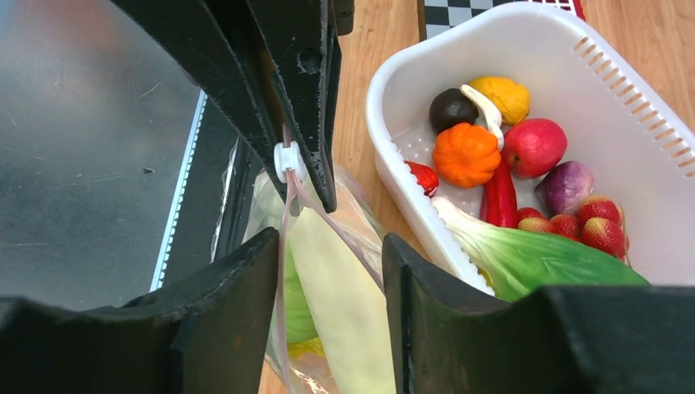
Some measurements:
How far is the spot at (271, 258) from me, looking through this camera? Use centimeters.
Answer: It's 13.0 centimeters away.
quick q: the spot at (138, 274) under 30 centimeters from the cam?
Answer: No.
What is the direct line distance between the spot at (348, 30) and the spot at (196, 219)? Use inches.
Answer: Roughly 14.0 inches in a straight line.
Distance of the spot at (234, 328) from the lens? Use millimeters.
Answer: Maybe 88 millimeters.
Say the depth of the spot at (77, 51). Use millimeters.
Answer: 508 millimeters from the camera.
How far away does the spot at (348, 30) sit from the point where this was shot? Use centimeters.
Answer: Looks like 16.0 centimeters.
